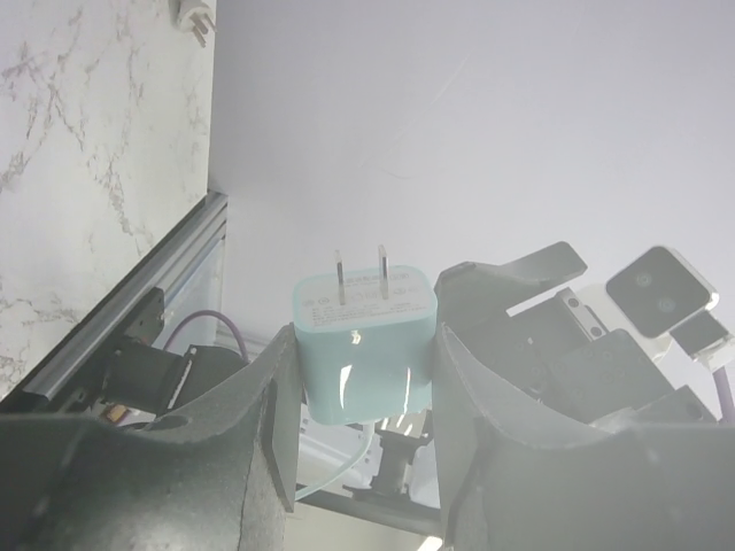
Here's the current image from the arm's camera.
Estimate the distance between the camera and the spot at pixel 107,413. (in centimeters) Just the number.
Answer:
45.7
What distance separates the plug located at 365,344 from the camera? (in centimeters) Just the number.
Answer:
12.8
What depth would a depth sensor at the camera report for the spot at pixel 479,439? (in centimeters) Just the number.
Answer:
6.8
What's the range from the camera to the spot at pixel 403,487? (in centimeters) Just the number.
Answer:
54.2
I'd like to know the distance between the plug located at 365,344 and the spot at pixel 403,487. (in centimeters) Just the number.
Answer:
47.8
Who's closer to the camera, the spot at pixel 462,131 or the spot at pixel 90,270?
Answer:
spot at pixel 90,270
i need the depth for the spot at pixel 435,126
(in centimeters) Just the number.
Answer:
57.3
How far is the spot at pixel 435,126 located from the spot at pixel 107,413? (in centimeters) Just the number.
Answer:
49.8
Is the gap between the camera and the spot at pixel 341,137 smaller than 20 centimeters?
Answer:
No
